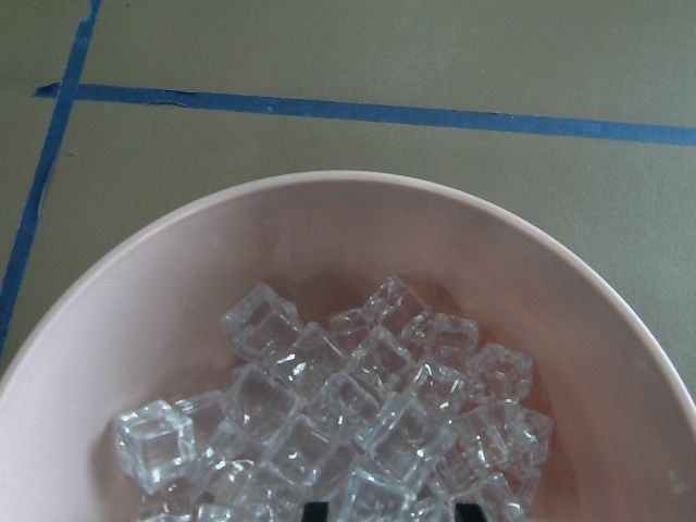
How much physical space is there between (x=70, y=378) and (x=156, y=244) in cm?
5.0

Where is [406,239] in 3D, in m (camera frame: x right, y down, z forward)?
(0.020, -0.007, 0.175)

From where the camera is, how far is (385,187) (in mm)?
154

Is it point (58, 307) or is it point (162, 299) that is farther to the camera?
point (162, 299)

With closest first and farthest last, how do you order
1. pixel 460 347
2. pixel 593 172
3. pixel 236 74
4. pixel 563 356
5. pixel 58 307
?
1. pixel 58 307
2. pixel 563 356
3. pixel 460 347
4. pixel 593 172
5. pixel 236 74

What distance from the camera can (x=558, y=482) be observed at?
18.6 cm

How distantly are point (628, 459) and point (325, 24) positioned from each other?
0.252m

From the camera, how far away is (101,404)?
6.79 inches

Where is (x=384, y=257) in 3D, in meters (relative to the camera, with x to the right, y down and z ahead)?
(0.013, -0.001, 0.187)

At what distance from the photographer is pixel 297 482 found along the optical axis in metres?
0.169

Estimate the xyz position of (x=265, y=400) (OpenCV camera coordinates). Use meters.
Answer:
(-0.031, 0.052, 0.184)

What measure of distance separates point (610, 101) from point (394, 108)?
0.373ft

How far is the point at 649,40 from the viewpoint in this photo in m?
0.273

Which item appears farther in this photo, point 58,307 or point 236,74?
point 236,74

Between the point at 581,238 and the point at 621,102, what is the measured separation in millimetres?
80

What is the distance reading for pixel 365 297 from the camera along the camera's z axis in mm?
208

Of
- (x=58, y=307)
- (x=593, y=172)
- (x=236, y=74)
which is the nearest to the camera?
(x=58, y=307)

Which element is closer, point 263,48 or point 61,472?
point 61,472

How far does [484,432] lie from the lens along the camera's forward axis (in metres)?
0.181

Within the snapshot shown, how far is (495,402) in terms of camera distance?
0.184m

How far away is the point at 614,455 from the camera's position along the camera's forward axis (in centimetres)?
15.8

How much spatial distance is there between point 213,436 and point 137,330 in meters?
0.047

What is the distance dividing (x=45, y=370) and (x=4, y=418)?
1.6 cm
